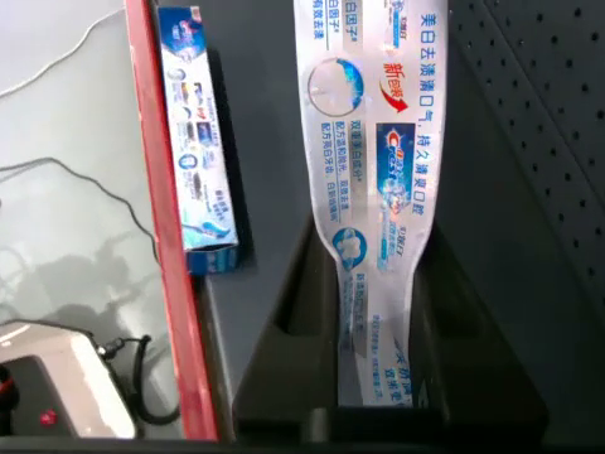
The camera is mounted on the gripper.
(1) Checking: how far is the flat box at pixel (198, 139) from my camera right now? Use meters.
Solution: 0.277
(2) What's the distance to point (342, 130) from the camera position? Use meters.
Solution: 0.083
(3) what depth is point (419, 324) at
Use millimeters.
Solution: 90
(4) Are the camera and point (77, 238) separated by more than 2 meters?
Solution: no
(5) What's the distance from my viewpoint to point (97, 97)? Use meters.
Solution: 1.279
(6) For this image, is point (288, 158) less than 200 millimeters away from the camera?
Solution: no
